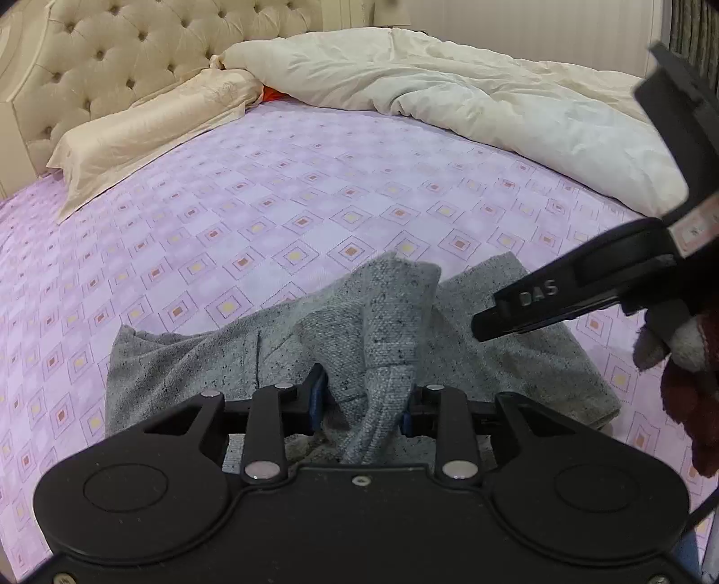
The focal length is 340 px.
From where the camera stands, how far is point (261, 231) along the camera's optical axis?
0.38 m

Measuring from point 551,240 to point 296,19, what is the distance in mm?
1442

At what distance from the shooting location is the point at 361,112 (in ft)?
2.29

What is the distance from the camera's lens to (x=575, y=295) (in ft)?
0.41

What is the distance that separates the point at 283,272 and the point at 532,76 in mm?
916

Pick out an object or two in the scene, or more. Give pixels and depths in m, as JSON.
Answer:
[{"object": "pants", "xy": [387, 324], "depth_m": 0.147}]

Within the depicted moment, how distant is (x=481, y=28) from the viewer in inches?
51.70

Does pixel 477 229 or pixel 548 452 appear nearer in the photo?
pixel 548 452

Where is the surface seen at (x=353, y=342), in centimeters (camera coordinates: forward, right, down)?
(14.7, -0.5, 1.8)

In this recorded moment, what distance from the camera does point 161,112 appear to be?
63.5 cm

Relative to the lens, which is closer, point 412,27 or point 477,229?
point 477,229

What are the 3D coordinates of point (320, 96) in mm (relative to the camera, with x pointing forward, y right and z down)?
(730, -111, -518)

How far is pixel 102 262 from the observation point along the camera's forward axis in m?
0.36

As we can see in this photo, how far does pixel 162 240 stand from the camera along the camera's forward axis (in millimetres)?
382

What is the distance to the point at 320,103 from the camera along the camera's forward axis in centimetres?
74.4

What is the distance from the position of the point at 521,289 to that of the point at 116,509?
170 mm

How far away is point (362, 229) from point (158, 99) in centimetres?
88.1

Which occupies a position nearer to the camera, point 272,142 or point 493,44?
point 272,142
